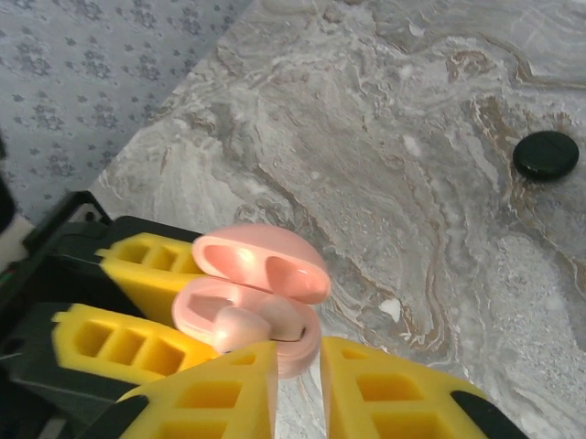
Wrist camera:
- the white fleck near x=391, y=305 depth from viewpoint (cm): 33
- the lid near x=267, y=258 width, estimated (cm): 2
- the lid near x=267, y=258 span (cm): 4
- the lid near x=267, y=258 to the white fleck near x=391, y=305 straight line (cm): 25
- the black round puck near x=546, y=155 camera distance (cm): 31
- the lid near x=267, y=258 depth estimate (cm): 11
